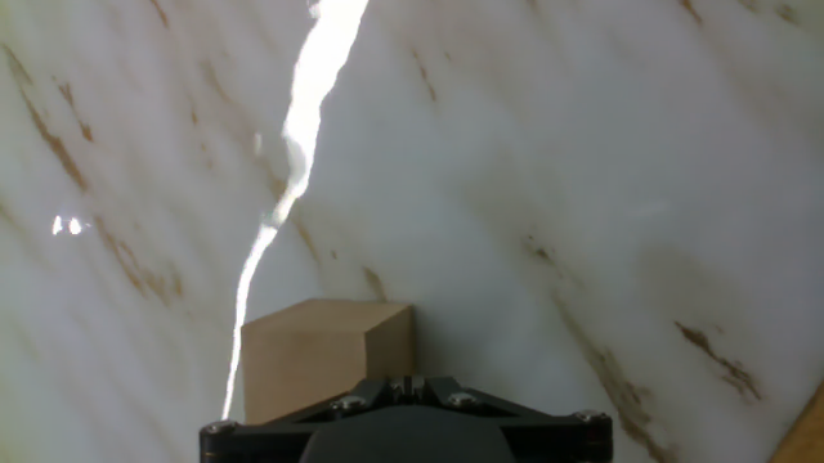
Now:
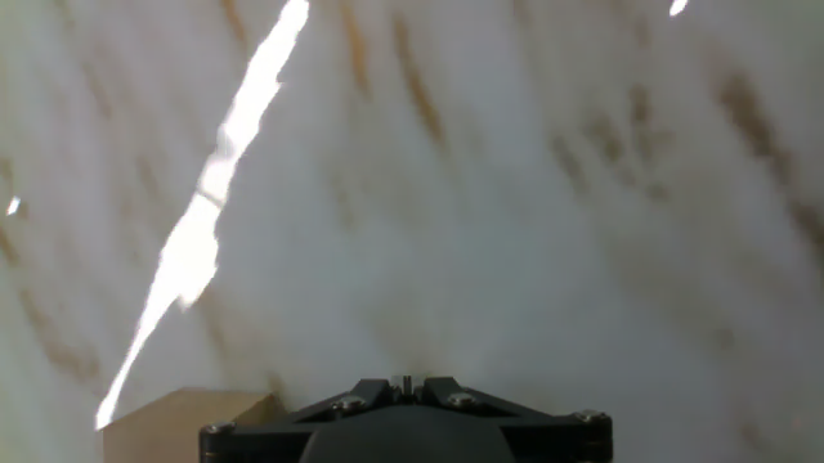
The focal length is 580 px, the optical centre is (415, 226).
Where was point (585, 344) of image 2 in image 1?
[717, 196]
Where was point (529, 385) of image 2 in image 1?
[654, 251]
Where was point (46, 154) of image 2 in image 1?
[109, 71]
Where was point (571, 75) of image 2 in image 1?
out of view
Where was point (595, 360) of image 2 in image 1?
[731, 213]
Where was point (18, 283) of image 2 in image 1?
[88, 210]
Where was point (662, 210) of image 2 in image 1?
[798, 30]
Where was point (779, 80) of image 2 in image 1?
out of view
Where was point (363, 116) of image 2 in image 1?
out of view
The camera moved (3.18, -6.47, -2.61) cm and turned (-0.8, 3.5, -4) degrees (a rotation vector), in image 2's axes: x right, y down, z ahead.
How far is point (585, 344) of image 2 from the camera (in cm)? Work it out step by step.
Same point in image 1: (717, 196)
Lens distortion: small
With the camera's turn undone = (717, 196) rotated by (0.8, -3.5, 4) degrees = (675, 208)
Shift in y = 208 - 344 = -136 px
Pixels from centre = 208 - 226 = -18 px
Depth = (focal length * move down - pixels from centre * move ahead) / shift = (580 * (-6.47) - (-18) * (-2.61)) / (-136) = (-3752.6 - 46.98) / (-136) = -3799.58 / (-136) = 27.9 cm
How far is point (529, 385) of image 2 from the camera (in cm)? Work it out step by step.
Same point in image 1: (654, 251)
Lens distortion: small
With the camera's turn undone = (654, 251) rotated by (0.8, -3.5, 4) degrees = (611, 257)
Shift in y = 257 - 385 = -128 px
Pixels from centre = 257 - 226 = 31 px
Depth = (focal length * move down - pixels from centre * move ahead) / shift = (580 * (-6.47) - 31 * (-2.61)) / (-128) = (-3752.6 - (-80.91)) / (-128) = -3671.69 / (-128) = 28.7 cm
